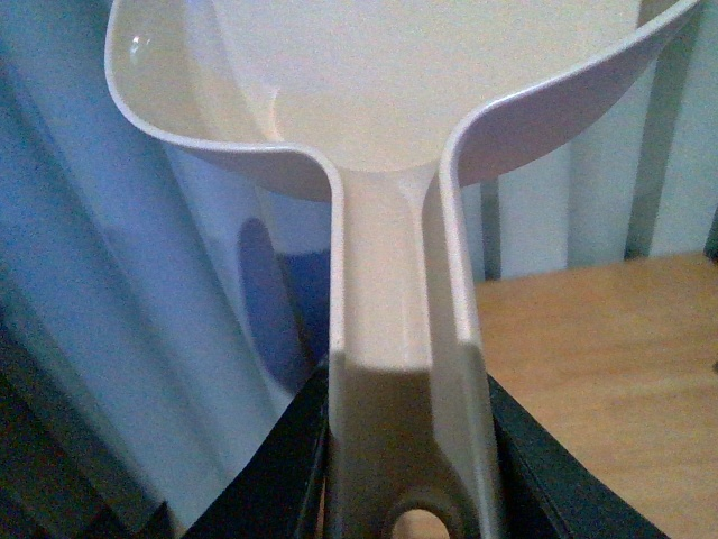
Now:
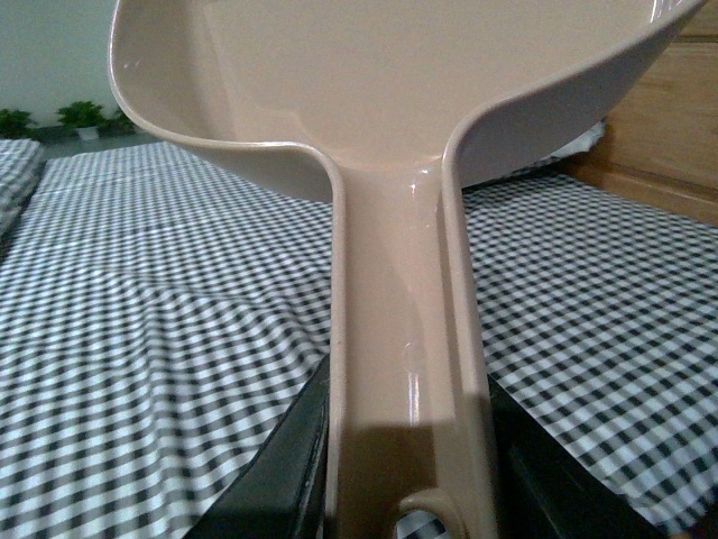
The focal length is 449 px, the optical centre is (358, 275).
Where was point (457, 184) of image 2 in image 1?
moved
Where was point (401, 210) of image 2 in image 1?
moved
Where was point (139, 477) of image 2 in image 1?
on the gripper
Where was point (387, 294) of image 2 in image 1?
moved
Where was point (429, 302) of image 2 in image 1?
moved
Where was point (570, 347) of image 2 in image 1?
out of view
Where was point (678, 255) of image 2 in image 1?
out of view
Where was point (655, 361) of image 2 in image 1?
out of view
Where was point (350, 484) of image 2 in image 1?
on the gripper
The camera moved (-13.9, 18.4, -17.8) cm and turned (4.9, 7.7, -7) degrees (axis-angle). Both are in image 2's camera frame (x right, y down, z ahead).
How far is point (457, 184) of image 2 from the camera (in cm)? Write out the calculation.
In image 1: it moved, so can't triangulate
Depth by eye ≈ 9.1 cm
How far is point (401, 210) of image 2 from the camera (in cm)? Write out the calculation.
In image 1: it moved, so can't triangulate
Depth by eye ≈ 10.9 cm
